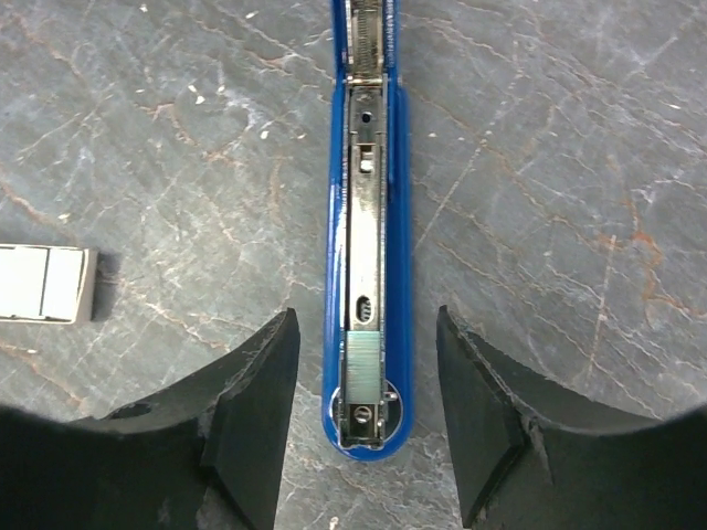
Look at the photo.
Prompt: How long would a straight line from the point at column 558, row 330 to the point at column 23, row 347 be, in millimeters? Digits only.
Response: 222

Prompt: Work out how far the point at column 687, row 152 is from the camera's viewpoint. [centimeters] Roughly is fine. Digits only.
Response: 21

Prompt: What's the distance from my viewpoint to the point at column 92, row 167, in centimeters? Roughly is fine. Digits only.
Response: 20

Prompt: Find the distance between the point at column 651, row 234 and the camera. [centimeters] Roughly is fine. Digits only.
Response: 20

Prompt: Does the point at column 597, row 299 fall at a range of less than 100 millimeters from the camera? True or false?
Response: False

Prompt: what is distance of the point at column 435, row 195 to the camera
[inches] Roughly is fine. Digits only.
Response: 8

